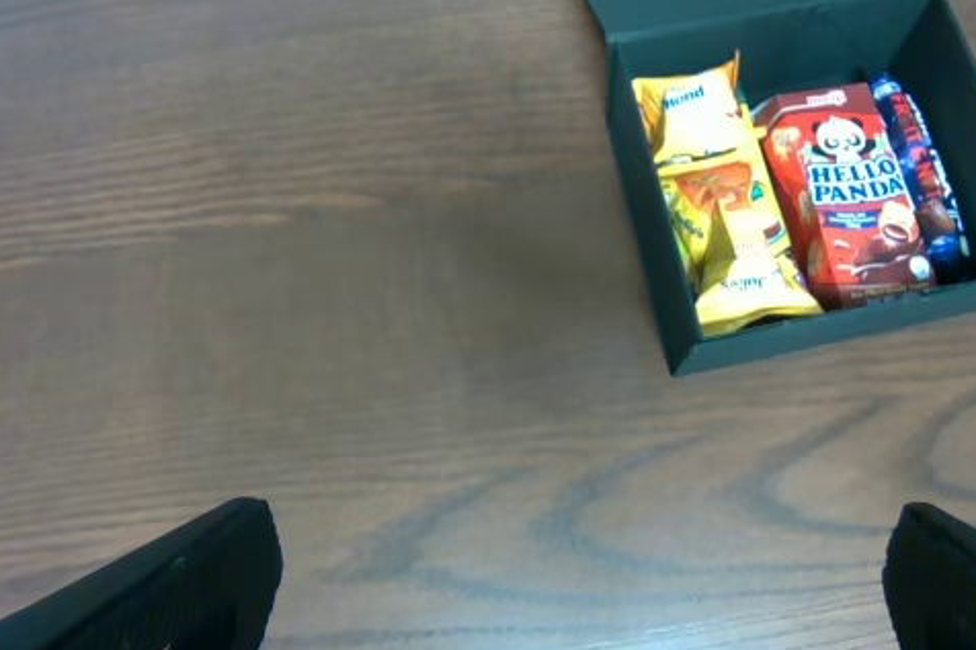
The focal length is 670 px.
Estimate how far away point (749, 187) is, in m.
0.376
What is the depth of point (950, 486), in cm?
37.4
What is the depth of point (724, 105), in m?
0.376
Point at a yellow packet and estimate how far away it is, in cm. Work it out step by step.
Position in the image: (698, 128)
Edges: (687, 77), (706, 156)
Size in pixels = √((706 − 687)² + (156 − 77)²) = 81 px
Real size ≈ 4.7 cm
Depth = focal length × real size ÷ size in pixels = 670 × 4.7 ÷ 81 = 38.9 cm
